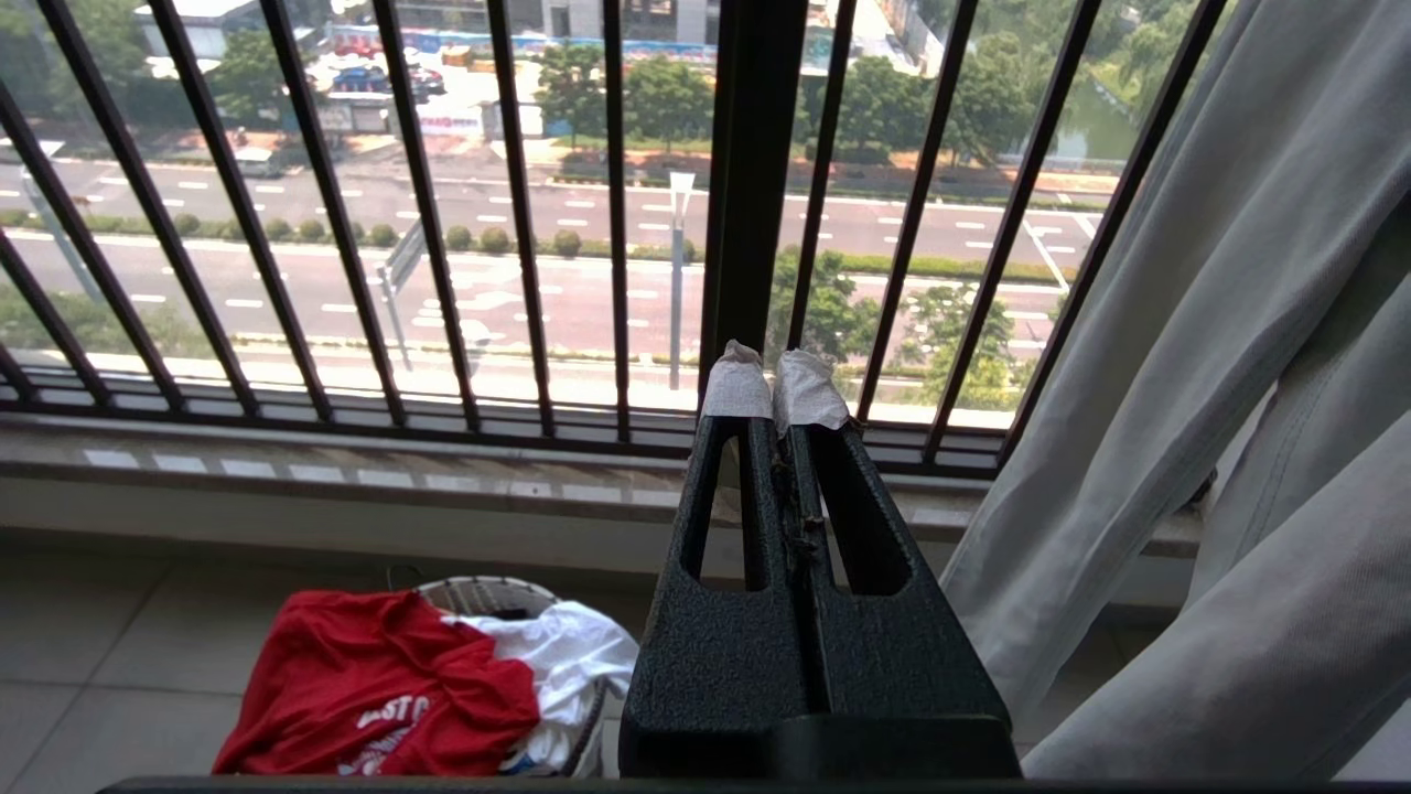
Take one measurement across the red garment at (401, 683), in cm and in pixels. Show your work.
Physical size ≈ 33.3 cm
Opposite edges: (250, 682), (531, 684)
Apparent size = √((531 - 250)² + (684 - 682)²) = 281 px
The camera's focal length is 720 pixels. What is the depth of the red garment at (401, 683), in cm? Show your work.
Distance = focal length · physical size / apparent size = 720 · 33.3 / 281 = 85.3 cm
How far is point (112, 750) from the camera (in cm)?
114.2
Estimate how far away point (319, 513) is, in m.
1.266
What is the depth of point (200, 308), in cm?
109.9
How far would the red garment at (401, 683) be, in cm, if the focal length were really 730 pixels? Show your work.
Distance = focal length · physical size / apparent size = 730 · 33.3 / 281 = 86.5 cm
